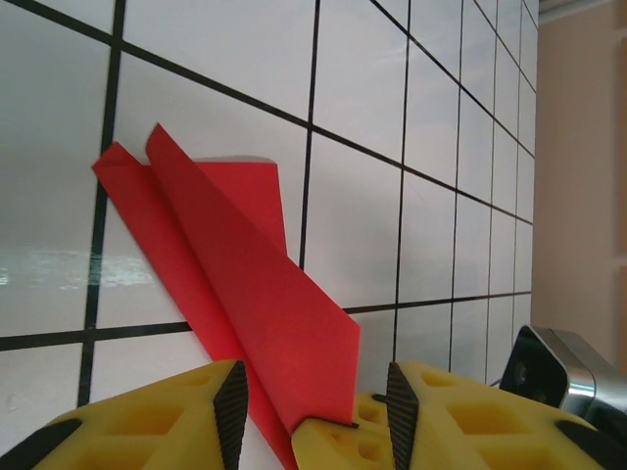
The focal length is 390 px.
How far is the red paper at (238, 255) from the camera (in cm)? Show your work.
Physical span ≈ 14.1 cm
Opposite edges: (157, 126), (343, 421)
Span in pixels = √((343 − 157)² + (421 − 126)²) = 349 px
Depth = focal length × physical span ÷ span in pixels = 390 × 14.1 ÷ 349 = 15.8 cm
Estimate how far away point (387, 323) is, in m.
0.265
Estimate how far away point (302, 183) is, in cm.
20.2
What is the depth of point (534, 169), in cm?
57.8
